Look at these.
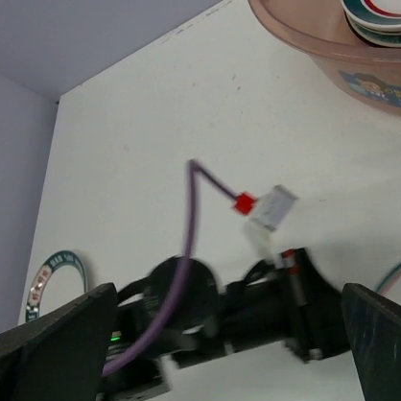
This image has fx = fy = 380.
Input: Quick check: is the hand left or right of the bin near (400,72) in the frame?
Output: Left
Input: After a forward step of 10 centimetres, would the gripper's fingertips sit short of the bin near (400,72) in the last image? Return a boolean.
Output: True
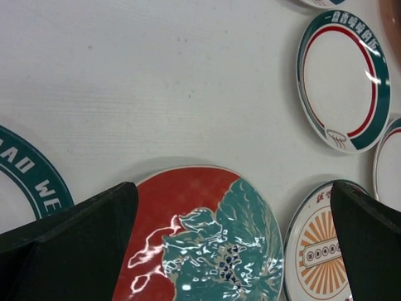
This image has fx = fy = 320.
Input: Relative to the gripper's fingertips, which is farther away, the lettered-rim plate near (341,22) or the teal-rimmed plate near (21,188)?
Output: The lettered-rim plate
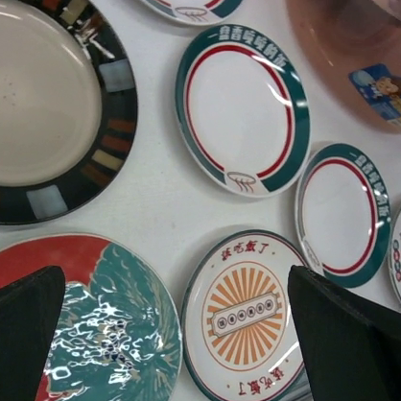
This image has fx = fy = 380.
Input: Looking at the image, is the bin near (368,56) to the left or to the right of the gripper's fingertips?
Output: Right
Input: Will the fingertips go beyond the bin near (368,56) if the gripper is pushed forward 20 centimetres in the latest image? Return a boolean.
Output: False
